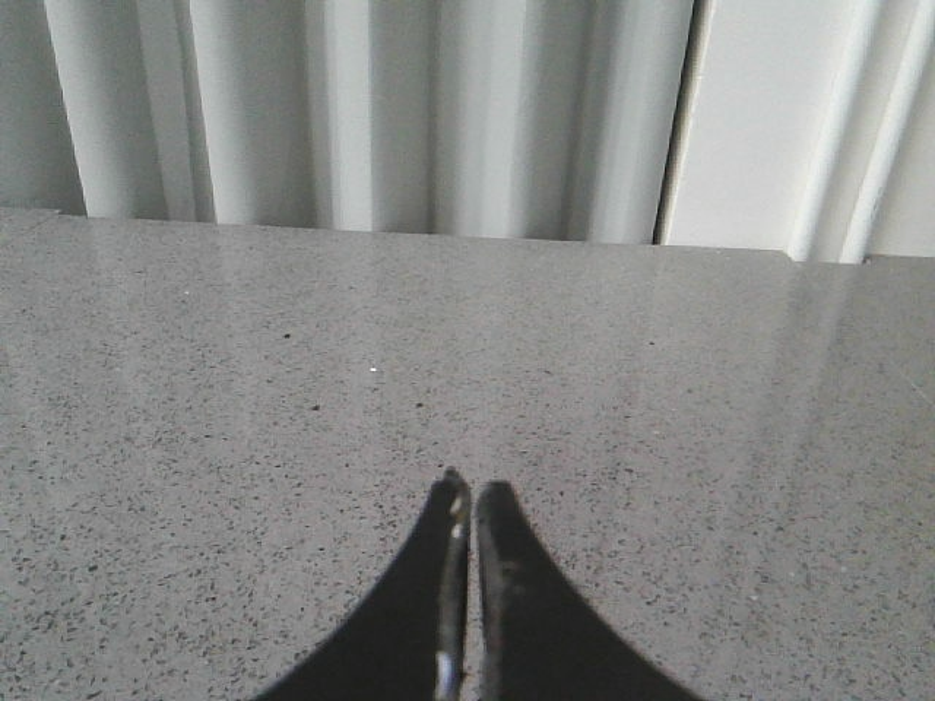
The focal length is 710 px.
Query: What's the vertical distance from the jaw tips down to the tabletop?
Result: 15.4 cm
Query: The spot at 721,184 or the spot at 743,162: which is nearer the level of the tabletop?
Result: the spot at 721,184
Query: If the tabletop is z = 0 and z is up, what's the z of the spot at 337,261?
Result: 0.0 cm
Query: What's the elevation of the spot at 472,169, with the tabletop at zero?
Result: 6.0 cm
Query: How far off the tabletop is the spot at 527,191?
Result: 4.4 cm
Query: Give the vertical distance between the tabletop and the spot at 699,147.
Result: 9.3 cm
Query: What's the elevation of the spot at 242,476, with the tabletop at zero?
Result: 0.0 cm
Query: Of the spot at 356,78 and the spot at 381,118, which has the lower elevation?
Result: the spot at 381,118
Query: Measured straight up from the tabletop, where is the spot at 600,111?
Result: 11.8 cm
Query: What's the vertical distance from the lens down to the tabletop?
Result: 23.7 cm
